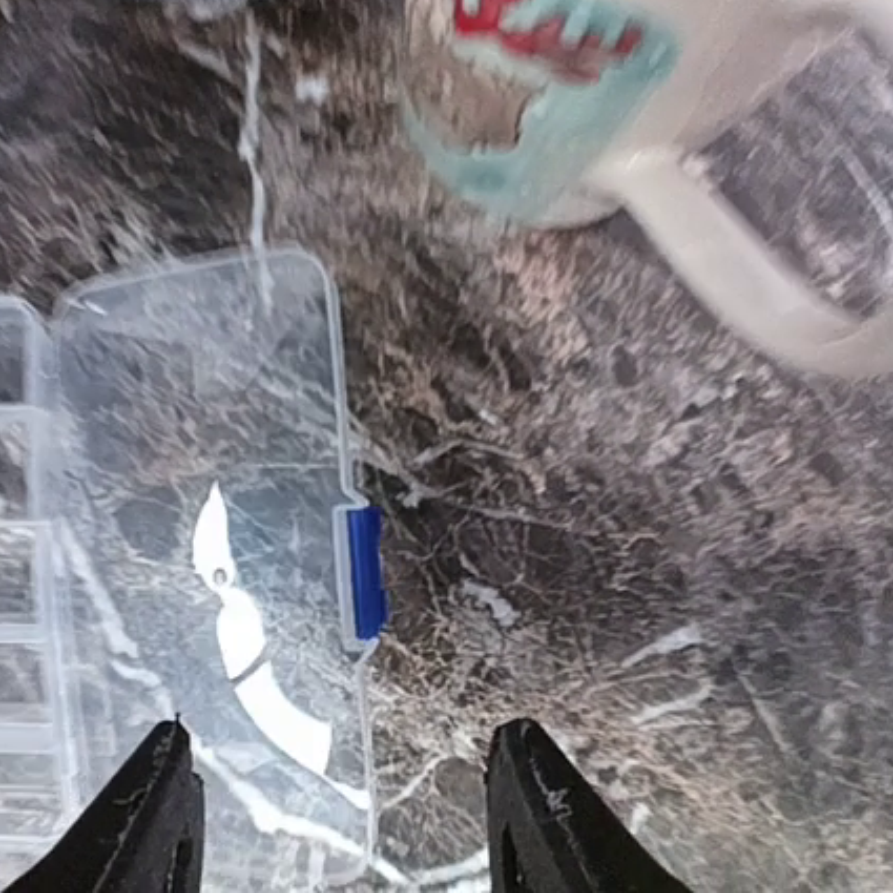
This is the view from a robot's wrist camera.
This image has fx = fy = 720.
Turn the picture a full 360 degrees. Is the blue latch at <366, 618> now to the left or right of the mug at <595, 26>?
left
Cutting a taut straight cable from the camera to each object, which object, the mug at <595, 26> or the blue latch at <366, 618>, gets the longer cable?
the blue latch
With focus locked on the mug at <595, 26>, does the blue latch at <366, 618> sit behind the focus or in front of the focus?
behind the focus
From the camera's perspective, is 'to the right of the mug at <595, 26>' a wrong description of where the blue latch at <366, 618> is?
yes
